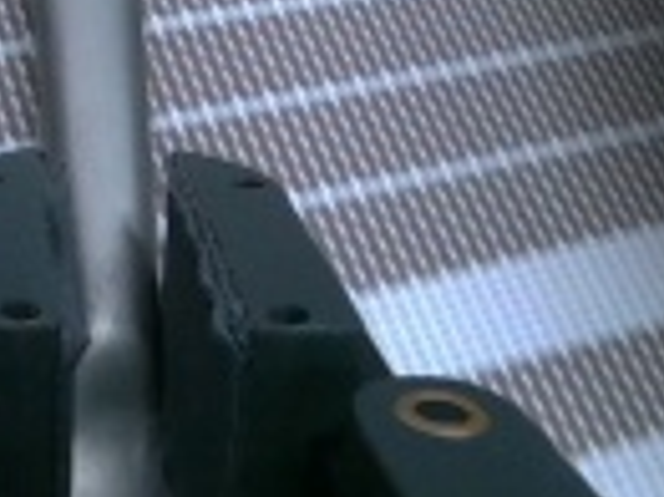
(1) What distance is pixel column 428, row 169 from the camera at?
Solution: 13.5 centimeters
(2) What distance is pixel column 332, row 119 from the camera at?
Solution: 13.3 centimeters
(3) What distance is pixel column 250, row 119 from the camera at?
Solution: 12.9 centimeters
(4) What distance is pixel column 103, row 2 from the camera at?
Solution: 11.7 centimeters
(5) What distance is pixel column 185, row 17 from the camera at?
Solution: 13.1 centimeters
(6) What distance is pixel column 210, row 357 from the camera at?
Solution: 8.3 centimeters
